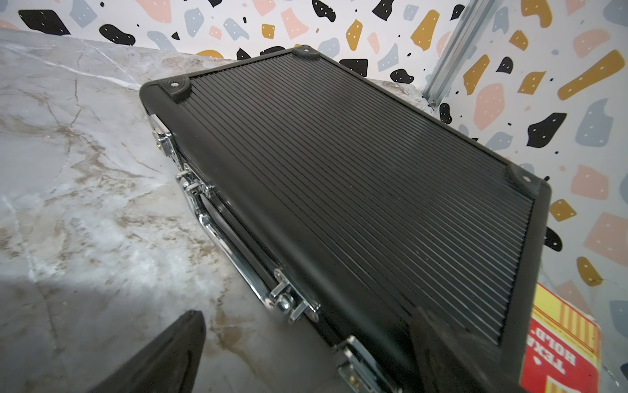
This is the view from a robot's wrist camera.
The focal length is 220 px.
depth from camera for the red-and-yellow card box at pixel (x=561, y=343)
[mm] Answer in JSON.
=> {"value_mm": 147}
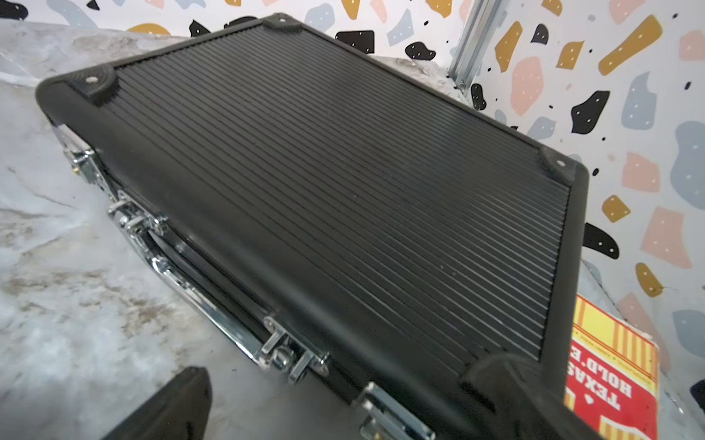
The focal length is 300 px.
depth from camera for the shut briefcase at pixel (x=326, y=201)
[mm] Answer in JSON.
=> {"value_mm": 148}
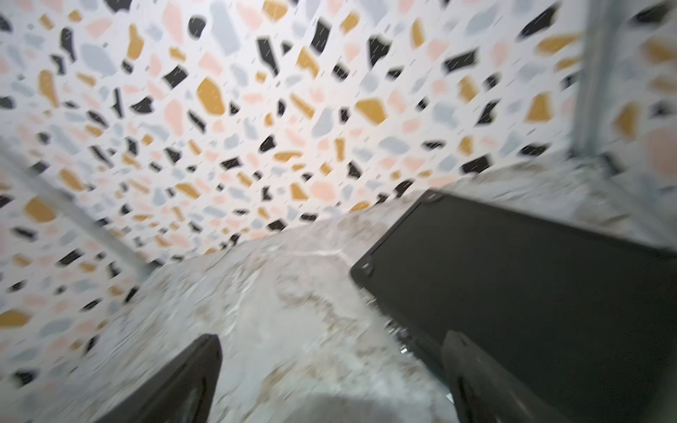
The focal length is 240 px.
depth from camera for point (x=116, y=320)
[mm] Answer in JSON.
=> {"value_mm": 654}
